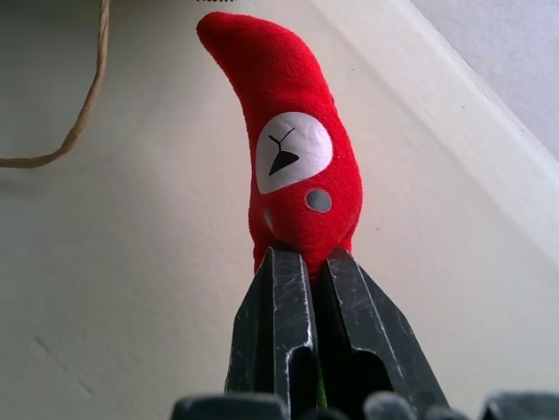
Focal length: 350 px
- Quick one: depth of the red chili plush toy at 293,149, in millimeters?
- Maybe 91 millimeters.
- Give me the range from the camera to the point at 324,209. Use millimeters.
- Its depth is about 84 millimeters.
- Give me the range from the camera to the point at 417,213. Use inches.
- I'd say 7.1 inches.
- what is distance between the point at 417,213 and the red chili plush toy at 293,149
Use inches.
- Close to 4.5 inches.
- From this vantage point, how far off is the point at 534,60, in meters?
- It's 0.218 meters away.
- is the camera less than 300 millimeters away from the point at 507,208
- yes
